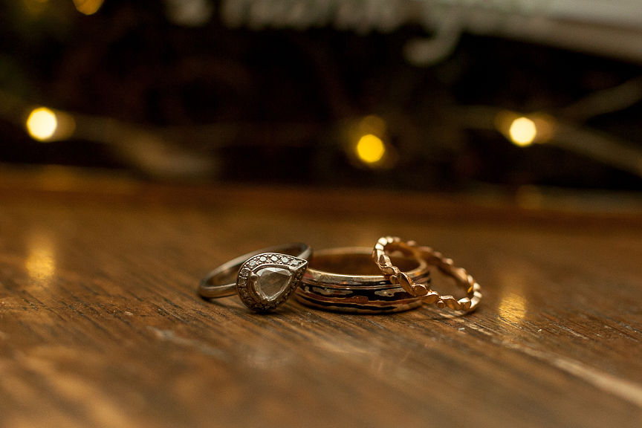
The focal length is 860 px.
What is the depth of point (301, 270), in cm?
14.3
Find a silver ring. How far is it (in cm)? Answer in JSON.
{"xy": [259, 276], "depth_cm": 14.0}
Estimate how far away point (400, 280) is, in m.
0.142
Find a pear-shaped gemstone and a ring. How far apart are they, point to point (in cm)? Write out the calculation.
Pear-shaped gemstone: pixel (272, 281), depth ≈ 14.1 cm
Ring: pixel (357, 283), depth ≈ 14.4 cm
Gap in the image plane ≈ 1.4 cm
Depth gap = 14.4 − 14.1 = 0.3 cm
Total distance = √(gap in the image plane² + depth gap²) = √(1.4² + 0.3²) = 1.4 cm
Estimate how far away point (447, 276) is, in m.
0.169
